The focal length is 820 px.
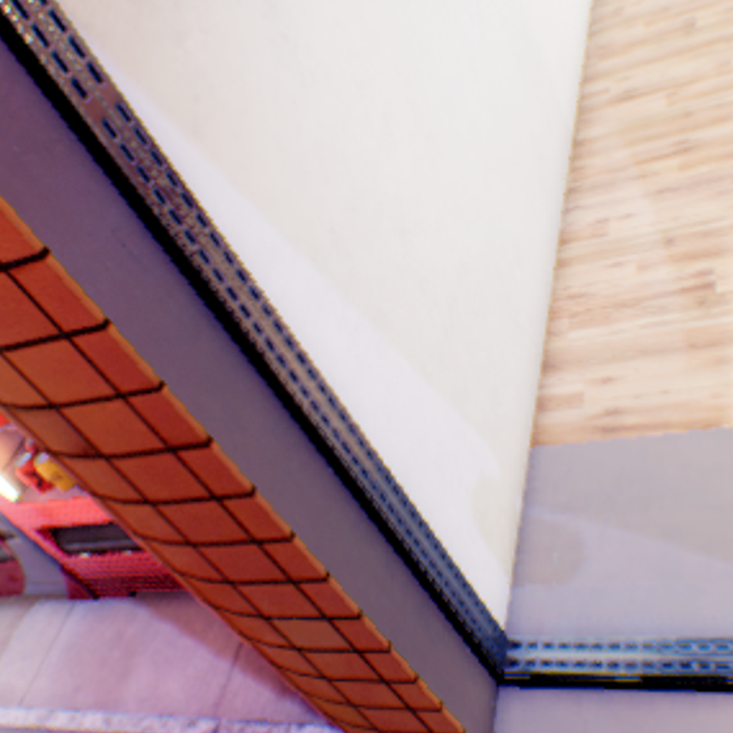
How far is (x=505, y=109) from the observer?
4.37 m

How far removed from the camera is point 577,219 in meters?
4.96

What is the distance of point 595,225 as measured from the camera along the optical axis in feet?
15.9

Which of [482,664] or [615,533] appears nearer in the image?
[482,664]

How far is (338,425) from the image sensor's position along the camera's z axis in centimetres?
236

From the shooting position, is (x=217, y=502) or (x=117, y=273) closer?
(x=117, y=273)

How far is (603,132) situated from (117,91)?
4.48 metres

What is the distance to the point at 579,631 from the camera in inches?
125

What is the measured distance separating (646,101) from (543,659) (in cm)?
405

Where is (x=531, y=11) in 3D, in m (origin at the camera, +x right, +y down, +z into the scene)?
(1.09, -2.35, 5.18)

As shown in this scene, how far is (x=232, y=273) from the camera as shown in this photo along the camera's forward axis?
2.04 m

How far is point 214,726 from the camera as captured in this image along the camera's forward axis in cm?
367

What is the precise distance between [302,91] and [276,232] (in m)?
0.54

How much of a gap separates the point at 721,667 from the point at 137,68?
255 centimetres

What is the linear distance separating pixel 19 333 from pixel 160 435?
39 cm

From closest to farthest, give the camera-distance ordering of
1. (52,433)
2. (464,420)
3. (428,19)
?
(52,433)
(464,420)
(428,19)

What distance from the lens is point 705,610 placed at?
118 inches

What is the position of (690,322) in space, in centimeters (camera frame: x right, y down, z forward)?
(160, -23, 396)

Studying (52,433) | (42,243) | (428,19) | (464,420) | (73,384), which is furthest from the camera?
(428,19)

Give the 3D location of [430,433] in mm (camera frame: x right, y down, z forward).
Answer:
(239, 228, 3002)

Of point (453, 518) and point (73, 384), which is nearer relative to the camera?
point (73, 384)

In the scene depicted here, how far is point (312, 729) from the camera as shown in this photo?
3432 millimetres

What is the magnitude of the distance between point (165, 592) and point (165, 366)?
9.23 ft
